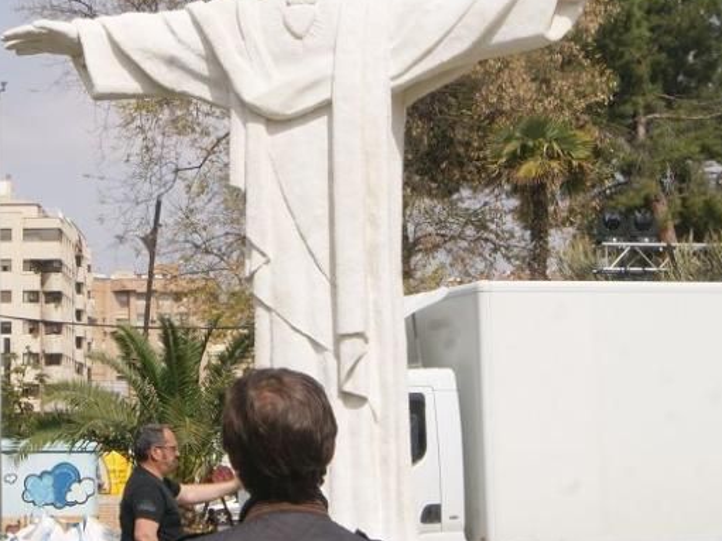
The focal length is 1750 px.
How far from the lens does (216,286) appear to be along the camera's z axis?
84.8 ft

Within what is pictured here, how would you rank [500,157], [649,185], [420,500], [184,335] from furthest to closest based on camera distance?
[649,185] > [500,157] > [184,335] > [420,500]

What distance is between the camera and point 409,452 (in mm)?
7768

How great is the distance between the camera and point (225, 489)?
331 inches

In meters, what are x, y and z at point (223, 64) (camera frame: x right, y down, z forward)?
(-0.62, -0.93, 7.85)

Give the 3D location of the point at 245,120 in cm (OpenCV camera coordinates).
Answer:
(-52, -68, 786)

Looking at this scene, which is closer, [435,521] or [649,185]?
[435,521]

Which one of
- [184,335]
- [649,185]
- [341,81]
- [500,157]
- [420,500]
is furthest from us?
[649,185]

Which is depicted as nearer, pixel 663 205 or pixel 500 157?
pixel 500 157

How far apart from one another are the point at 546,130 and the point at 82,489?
1227 centimetres

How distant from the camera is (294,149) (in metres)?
7.80

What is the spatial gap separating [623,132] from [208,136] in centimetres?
1254

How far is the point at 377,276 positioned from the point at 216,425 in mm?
9717

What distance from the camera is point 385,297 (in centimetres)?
770

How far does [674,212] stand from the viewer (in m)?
35.7

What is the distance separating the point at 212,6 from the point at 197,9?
0.26 ft

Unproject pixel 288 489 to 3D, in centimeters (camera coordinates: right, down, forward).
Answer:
(-15, 46, 366)

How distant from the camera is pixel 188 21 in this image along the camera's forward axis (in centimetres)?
812

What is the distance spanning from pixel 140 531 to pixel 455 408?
306 inches

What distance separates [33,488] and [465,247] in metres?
10.9

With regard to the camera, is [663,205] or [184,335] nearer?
[184,335]

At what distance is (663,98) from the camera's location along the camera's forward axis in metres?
37.1

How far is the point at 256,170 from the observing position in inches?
308
